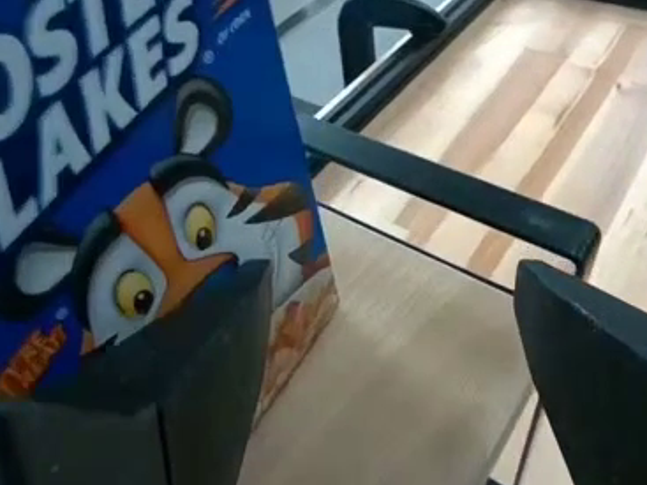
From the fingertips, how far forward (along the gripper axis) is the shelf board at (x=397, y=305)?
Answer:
Around 0.031 meters to go.
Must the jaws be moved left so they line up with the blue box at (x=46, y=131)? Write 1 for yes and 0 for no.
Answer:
1
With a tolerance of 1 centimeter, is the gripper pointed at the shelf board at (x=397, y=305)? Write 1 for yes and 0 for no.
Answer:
0
